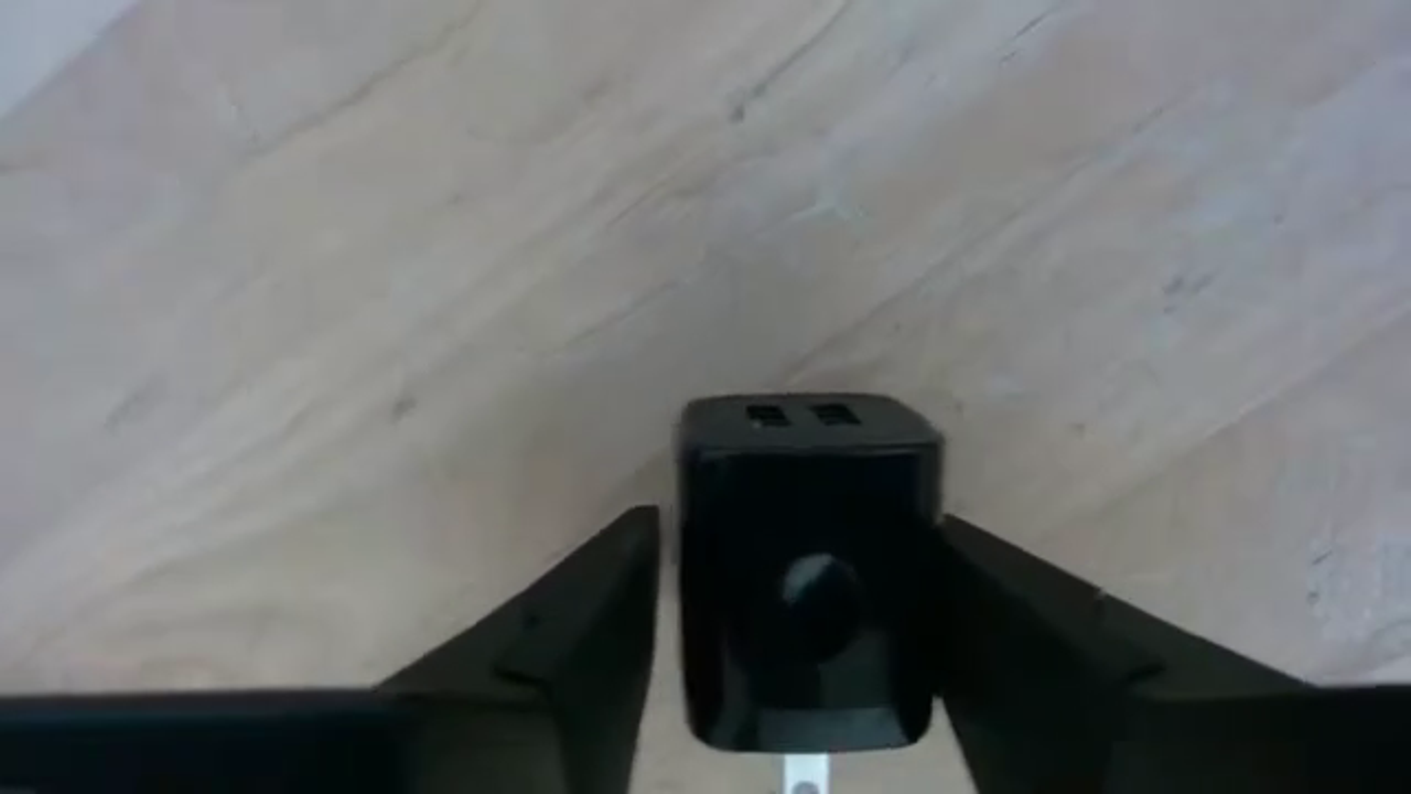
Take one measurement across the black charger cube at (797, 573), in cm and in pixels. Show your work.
Physical size: about 2.9 cm
Opposite edges: (680, 573), (920, 573)
Apparent size = 920 - 680 = 240 px
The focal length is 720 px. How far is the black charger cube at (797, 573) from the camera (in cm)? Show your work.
Distance from the camera = focal length * physical size / apparent size = 720 * 2.9 / 240 = 8.7 cm
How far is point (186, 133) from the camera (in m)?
0.11
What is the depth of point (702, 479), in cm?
8.3
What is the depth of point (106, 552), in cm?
12.2
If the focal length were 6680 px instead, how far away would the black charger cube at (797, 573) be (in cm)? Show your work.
Distance from the camera = focal length * physical size / apparent size = 6680 * 2.9 / 240 = 80.7 cm
